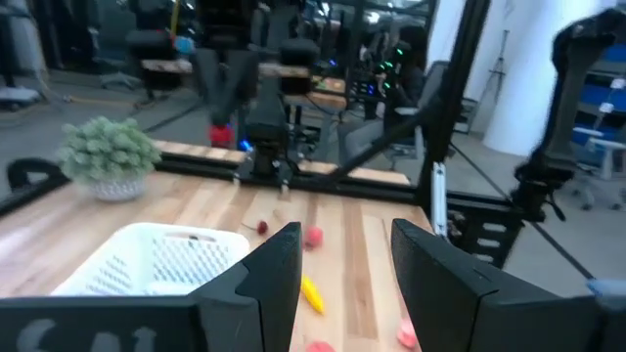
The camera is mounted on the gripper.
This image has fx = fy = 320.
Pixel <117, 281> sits 13.9 in from the camera.
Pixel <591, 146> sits 130.3 in from the camera.
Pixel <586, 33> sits 22.8 in from the camera.
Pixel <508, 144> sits 170.5 in from the camera.
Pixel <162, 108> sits 170.4 in from the camera.
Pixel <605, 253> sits 92.6 in from the camera.
